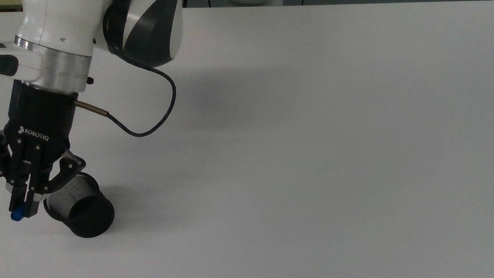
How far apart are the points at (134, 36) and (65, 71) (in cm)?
10.6
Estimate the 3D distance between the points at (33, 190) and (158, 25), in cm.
27.0
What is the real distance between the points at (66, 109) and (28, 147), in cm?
7.4
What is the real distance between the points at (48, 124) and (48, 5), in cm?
14.0
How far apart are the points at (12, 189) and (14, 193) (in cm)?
0.6
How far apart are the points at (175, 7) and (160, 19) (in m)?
0.033
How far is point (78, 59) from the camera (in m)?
0.567
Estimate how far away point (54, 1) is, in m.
0.530
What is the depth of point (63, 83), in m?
0.565
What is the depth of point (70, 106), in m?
0.595
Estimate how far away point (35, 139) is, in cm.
60.0
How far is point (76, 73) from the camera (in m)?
0.572
